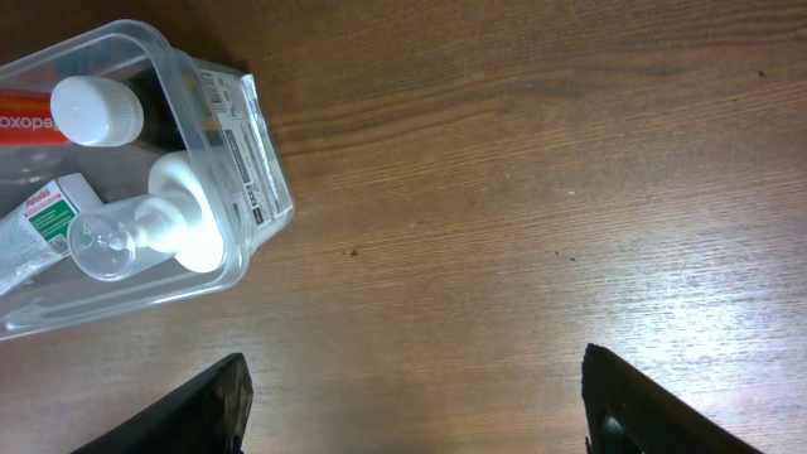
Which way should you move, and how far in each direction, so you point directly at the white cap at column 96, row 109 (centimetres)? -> left 13.3 centimeters / up 4.4 centimeters
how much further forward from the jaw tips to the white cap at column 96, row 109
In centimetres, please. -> 10.9 centimeters
